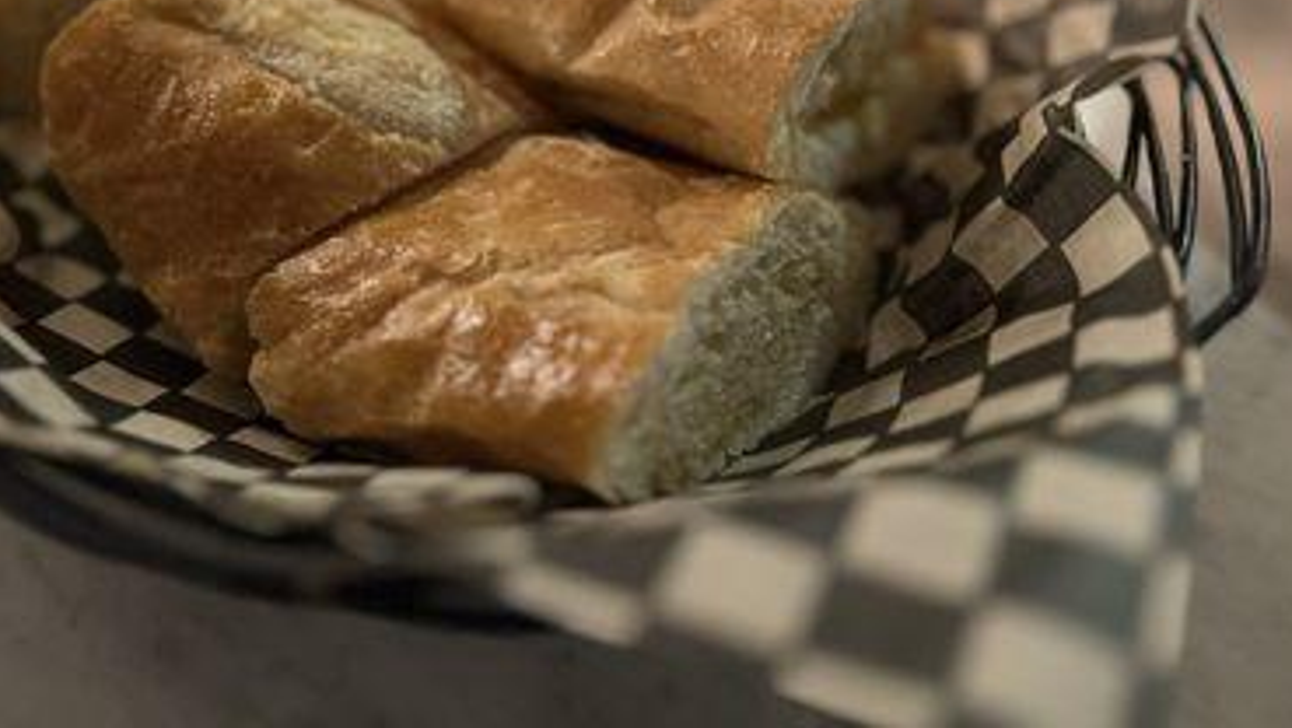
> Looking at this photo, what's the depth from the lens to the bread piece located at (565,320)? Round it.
Seen from the camera, the bread piece located at (565,320) lies at a depth of 36 centimeters.
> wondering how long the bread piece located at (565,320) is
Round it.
Taking its longest dimension, the bread piece located at (565,320) measures about 9 centimeters.
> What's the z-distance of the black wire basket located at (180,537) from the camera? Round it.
Looking through the camera, the black wire basket located at (180,537) is about 33 centimeters away.
